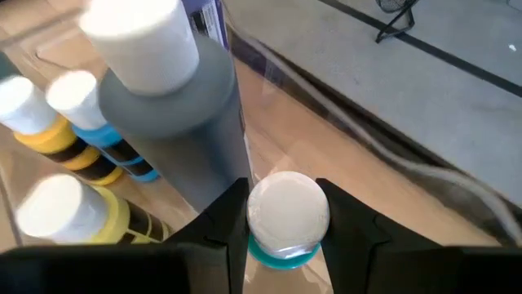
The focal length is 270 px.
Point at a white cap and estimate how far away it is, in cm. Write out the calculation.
Pixel: (139, 33)
Edges: (95, 47), (196, 47)
Size in pixels = 196 - 95 = 101 px
Real size: about 2.7 cm
Depth = focal length * real size / size in pixels = 270 * 2.7 / 101 = 7.2 cm
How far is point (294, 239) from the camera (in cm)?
8.0
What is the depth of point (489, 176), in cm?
98.9
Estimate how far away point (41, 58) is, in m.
0.31
